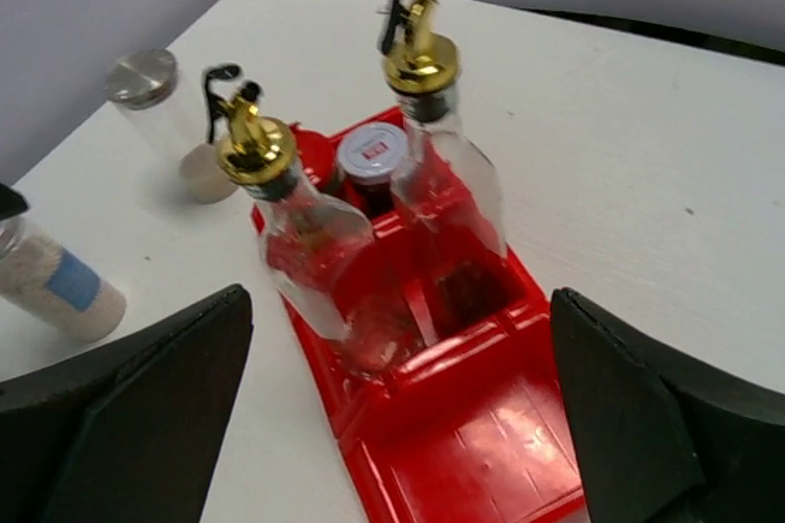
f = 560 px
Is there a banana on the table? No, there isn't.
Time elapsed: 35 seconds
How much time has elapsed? 35 seconds have elapsed.
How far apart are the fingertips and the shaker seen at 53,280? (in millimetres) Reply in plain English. approx 433mm
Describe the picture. Two glass bottles with gold-coloured pour spouts stand in a red plastic rack with small jars on a white table, with two more clear containers to the left and dark gripper jaws in the foreground.
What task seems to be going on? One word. Organizing
